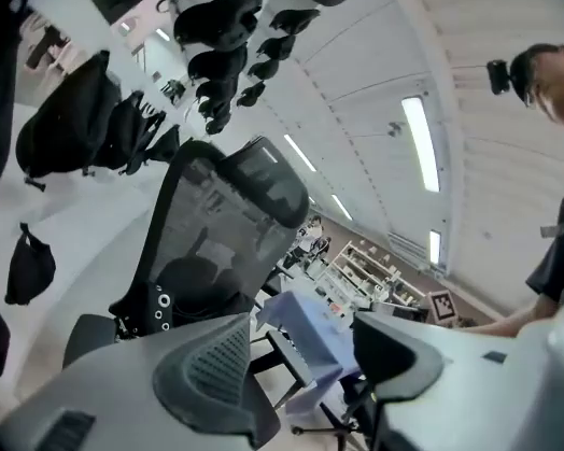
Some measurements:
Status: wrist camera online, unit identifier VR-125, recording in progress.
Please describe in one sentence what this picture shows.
The picture shows a tilted, wide-angle view of an indoor workspace with a mesh-backed office chair, rows of dark hanging items, cluttered shelving in the background, and part of a person at the right edge, with gripper jaws in the foreground.

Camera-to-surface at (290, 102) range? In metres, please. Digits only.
3.16

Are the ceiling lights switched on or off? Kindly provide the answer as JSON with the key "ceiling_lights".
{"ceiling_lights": "on"}

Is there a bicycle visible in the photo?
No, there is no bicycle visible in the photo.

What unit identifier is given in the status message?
The unit identifier given is VR-125.

